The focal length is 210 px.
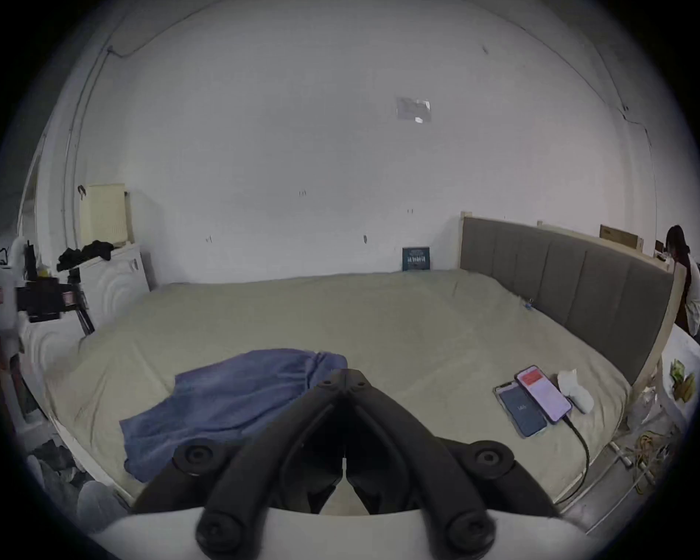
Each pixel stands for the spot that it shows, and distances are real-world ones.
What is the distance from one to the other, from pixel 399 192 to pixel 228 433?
1.287m

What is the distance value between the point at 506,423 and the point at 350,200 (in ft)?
3.877

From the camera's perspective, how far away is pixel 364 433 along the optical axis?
2.76 inches

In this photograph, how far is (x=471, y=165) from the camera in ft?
3.636

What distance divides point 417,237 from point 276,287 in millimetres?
879

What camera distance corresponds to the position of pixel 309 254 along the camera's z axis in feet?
3.965

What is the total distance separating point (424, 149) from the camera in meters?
1.073

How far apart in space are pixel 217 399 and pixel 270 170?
1.159 m

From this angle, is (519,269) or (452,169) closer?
(519,269)

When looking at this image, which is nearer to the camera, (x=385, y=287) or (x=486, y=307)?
(x=486, y=307)

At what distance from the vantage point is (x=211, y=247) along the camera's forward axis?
3.777 ft

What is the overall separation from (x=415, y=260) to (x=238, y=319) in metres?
1.033

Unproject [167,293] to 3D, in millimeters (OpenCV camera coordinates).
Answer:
(-1176, 86, 1010)

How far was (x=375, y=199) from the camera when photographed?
3.767ft

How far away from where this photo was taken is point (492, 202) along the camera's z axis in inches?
46.52

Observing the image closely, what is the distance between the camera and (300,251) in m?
1.201

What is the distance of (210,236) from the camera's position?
113.2 centimetres

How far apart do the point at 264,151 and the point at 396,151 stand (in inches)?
30.79

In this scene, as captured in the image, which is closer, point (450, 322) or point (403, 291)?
point (450, 322)

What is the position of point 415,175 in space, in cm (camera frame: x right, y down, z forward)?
(39.0, -62.7, 111.8)

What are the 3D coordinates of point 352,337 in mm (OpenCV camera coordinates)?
(9, 179, 634)

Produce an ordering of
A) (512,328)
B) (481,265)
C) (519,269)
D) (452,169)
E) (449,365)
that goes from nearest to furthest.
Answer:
1. (449,365)
2. (512,328)
3. (519,269)
4. (481,265)
5. (452,169)

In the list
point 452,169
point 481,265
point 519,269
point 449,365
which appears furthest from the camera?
point 452,169
